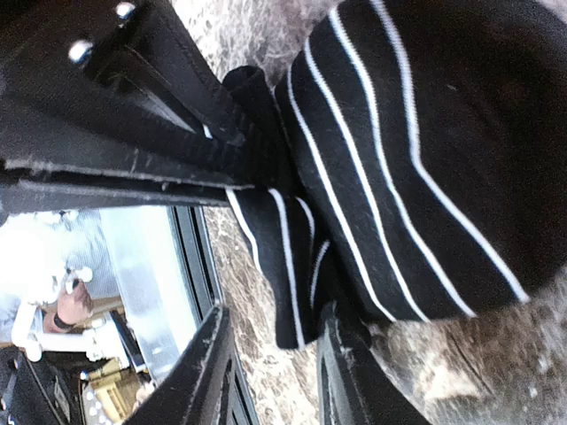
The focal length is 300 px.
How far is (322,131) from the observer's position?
0.08 meters

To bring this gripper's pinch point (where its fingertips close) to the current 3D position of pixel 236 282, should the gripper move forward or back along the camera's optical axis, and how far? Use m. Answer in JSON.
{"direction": "forward", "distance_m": 0.066}

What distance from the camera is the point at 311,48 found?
0.07m

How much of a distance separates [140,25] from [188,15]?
88mm

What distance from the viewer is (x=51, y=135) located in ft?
0.14

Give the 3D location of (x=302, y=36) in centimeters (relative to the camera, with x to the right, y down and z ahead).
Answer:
(0.9, -5.4, 8.3)

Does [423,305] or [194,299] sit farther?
[194,299]

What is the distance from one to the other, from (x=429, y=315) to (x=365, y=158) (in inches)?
1.64

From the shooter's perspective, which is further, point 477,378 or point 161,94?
point 161,94

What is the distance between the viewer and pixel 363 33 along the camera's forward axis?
0.06 metres

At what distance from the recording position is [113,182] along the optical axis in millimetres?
64

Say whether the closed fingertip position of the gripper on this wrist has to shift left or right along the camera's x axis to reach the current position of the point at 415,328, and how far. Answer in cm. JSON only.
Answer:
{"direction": "right", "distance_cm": 3.8}

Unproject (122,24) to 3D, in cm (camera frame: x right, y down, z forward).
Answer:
(-3.9, -4.9, 6.1)

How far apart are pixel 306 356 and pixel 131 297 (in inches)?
16.37

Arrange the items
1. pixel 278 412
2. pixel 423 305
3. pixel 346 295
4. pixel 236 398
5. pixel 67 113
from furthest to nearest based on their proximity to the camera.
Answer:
1. pixel 236 398
2. pixel 278 412
3. pixel 346 295
4. pixel 423 305
5. pixel 67 113

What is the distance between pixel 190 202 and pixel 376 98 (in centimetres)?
5.6

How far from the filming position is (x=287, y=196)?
85 mm

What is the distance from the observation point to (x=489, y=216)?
0.05 m

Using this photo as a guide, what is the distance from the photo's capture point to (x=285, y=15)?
0.09m

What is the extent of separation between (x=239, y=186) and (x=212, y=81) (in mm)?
31

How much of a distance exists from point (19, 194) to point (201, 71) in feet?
0.19

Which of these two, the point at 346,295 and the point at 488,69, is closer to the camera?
the point at 488,69

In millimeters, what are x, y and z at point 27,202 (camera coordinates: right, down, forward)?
(-58, -3, 55)

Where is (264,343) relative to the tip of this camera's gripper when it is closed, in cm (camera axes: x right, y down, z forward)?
(-0.6, 3.4, 5.9)

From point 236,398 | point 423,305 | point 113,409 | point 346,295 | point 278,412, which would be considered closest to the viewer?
point 423,305

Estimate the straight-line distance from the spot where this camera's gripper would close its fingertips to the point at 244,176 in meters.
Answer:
0.04

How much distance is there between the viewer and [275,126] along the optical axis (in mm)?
87
